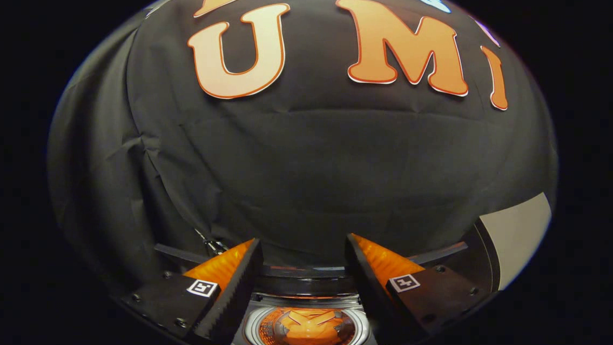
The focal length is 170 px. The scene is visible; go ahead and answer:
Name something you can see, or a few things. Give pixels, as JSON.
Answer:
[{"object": "small square black-and-white marker", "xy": [203, 287]}]

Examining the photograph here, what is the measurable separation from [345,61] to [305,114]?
0.188 meters

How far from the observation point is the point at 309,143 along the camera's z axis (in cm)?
46.3

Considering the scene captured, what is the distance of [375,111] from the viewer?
0.385 m

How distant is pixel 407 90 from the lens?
0.336 meters

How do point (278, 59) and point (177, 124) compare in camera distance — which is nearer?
point (278, 59)

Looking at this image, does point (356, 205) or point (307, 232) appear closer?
point (356, 205)

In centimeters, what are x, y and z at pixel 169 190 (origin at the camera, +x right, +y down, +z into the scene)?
(-51.4, 8.1, 49.8)

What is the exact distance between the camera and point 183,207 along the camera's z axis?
558mm

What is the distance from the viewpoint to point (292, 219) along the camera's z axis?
640 mm

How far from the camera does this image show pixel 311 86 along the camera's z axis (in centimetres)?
37.1

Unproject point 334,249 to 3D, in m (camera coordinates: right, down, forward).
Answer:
(0.133, 0.409, 0.733)

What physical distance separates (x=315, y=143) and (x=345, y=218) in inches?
13.39

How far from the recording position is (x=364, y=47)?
11.19 inches

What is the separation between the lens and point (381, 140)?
428 millimetres

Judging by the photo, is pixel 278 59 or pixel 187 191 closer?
pixel 278 59

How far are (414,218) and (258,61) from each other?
0.798 m

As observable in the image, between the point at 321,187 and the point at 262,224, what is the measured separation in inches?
13.36
